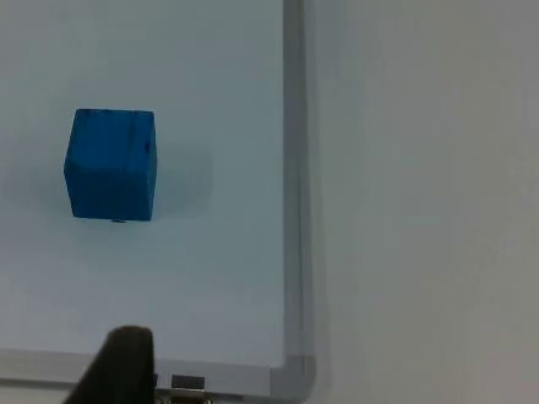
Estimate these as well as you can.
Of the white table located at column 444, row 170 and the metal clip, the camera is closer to the metal clip.
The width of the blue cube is 6cm.
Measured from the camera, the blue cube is 43cm away.
